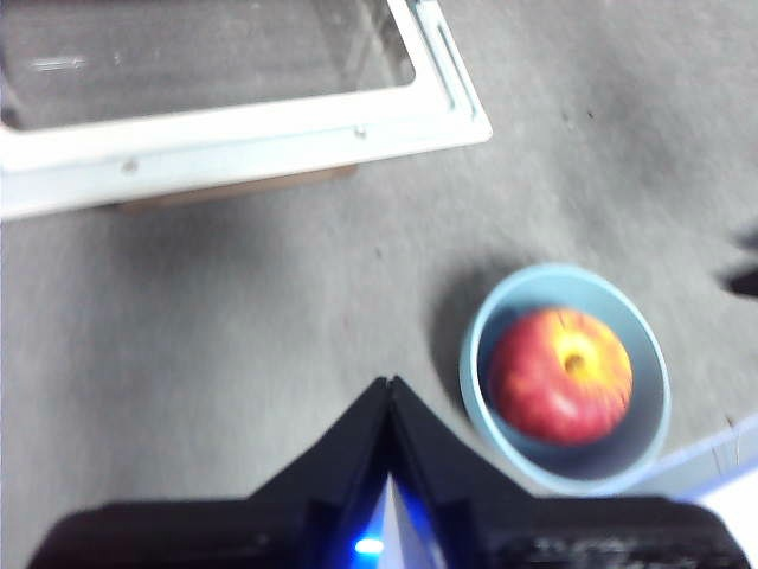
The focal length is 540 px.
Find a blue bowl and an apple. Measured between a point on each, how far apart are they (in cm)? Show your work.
Blue bowl: pixel (598, 468), depth: about 28.7 cm
Apple: pixel (559, 378), depth: about 27.4 cm
Gap across the image: about 5.6 cm
Depth gap = 28.7 - 27.4 = 1.3 cm
Distance = sqrt(gap across the image^2 + depth gap^2) = sqrt(5.6^2 + 1.3^2) = 5.7 cm
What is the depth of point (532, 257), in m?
0.370
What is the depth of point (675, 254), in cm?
40.7
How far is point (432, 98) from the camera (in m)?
0.367
